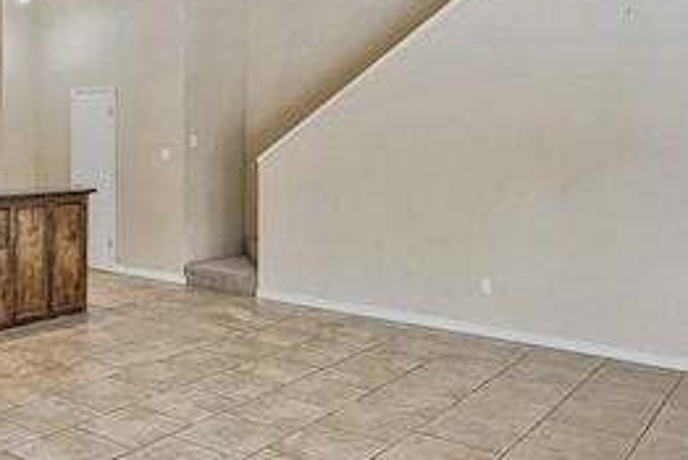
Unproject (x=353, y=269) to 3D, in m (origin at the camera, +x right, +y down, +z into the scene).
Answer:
(0.03, 0.30, 6.81)

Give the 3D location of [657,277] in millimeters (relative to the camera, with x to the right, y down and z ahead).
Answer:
(1920, 262, 5779)

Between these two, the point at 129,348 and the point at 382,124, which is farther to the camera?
the point at 382,124

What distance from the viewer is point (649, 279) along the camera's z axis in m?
5.80

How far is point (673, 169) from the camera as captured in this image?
5671 millimetres

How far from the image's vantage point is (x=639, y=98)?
5722 millimetres

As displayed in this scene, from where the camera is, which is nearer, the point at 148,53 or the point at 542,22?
the point at 542,22

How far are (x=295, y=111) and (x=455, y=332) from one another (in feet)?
9.25

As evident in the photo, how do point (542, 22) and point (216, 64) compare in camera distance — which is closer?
point (542, 22)

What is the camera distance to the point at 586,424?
15.1 feet

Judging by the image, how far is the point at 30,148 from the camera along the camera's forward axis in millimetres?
8638

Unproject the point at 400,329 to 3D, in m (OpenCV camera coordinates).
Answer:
(0.37, 0.73, 6.38)

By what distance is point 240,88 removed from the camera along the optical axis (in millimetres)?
8214

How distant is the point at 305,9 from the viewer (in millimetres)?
7826

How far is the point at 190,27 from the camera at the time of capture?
7500 millimetres

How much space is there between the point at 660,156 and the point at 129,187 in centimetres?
473

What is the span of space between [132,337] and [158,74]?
121 inches

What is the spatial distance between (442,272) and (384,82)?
153 cm

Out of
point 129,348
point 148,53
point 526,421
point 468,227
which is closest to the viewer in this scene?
point 526,421

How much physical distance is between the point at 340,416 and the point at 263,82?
15.0ft

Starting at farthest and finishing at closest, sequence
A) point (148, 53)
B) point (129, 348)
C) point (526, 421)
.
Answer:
point (148, 53) > point (129, 348) > point (526, 421)

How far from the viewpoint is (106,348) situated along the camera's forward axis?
5.33 metres

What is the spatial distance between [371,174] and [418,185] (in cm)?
40
